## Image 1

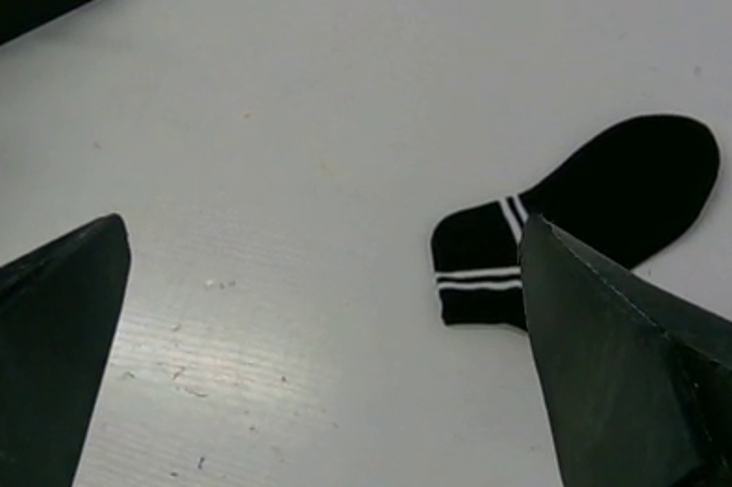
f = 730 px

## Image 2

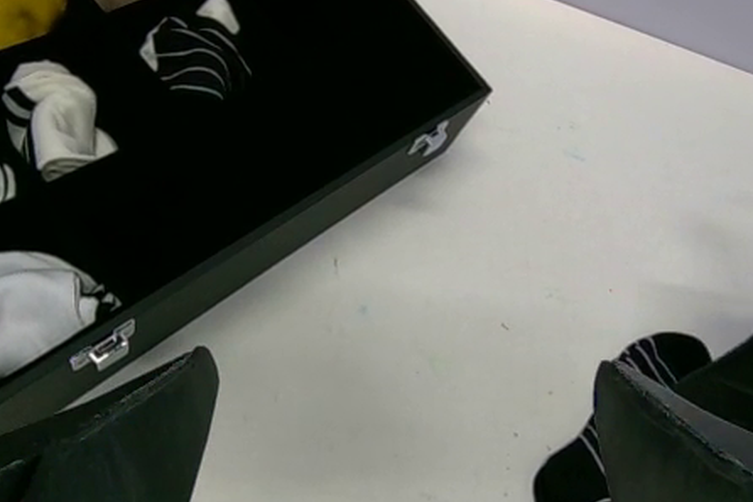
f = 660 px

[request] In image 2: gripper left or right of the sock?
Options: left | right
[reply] right
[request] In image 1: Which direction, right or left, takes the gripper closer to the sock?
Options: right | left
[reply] right
